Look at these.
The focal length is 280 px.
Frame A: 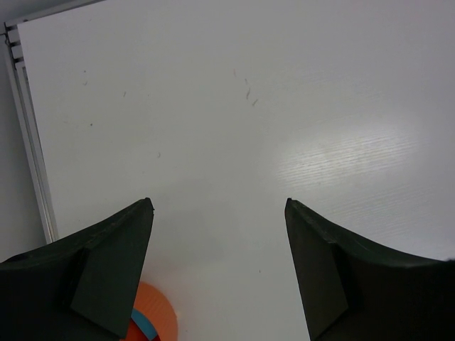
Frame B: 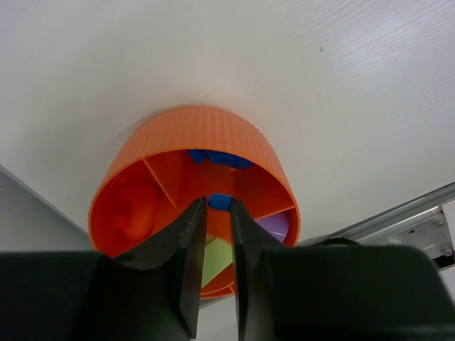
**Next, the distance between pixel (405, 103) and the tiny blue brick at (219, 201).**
8.3 inches.

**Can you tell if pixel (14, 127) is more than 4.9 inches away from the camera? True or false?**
True.

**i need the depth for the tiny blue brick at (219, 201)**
5.7 inches.

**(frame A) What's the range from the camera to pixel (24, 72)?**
18.5 inches.

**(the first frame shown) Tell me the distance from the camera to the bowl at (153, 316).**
13.7 inches.

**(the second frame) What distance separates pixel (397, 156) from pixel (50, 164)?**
13.5 inches.

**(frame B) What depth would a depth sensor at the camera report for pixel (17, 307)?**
1.2 inches.

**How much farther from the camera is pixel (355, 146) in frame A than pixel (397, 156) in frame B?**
5.6 inches.

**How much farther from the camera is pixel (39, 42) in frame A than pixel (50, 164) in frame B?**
7.7 inches.

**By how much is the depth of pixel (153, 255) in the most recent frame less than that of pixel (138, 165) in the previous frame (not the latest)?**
14.5 inches.

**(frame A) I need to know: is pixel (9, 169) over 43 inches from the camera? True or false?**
False.

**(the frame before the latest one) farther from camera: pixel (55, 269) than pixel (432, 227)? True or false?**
False.

